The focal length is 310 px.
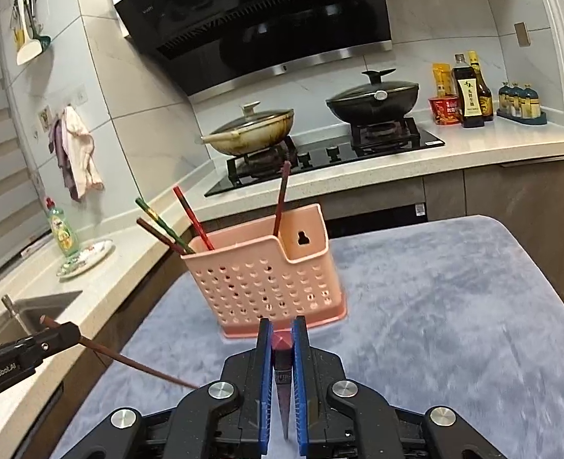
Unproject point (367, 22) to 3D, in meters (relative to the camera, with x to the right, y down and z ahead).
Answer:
(0.320, -0.793, 0.982)

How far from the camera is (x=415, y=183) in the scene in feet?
2.56

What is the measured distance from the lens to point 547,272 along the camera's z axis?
31.54 inches

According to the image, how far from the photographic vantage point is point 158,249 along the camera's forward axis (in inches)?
29.82

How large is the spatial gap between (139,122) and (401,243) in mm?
922

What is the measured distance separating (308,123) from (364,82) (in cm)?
30.2

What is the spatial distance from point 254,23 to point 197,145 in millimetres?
599

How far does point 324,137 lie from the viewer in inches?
51.37

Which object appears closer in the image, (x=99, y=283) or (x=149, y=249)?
(x=99, y=283)

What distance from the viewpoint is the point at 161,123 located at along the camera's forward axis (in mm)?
1102

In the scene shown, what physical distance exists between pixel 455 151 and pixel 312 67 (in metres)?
0.75

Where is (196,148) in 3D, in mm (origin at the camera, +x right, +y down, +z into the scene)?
(-380, -366, 1346)

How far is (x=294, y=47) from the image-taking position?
43.26 inches

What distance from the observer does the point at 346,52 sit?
110.7cm

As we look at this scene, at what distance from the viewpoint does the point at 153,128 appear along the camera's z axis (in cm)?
104.7

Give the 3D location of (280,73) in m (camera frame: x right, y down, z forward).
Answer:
(-0.005, -0.646, 1.194)

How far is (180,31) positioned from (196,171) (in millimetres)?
591

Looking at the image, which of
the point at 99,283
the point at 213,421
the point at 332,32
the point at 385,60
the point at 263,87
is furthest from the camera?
the point at 263,87

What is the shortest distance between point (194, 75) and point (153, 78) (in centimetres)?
18.5

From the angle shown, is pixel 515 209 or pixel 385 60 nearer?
pixel 515 209

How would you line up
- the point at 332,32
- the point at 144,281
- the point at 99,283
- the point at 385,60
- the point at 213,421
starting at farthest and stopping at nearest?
the point at 385,60, the point at 332,32, the point at 144,281, the point at 99,283, the point at 213,421

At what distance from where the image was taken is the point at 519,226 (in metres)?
0.76

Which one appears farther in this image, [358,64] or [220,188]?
[358,64]
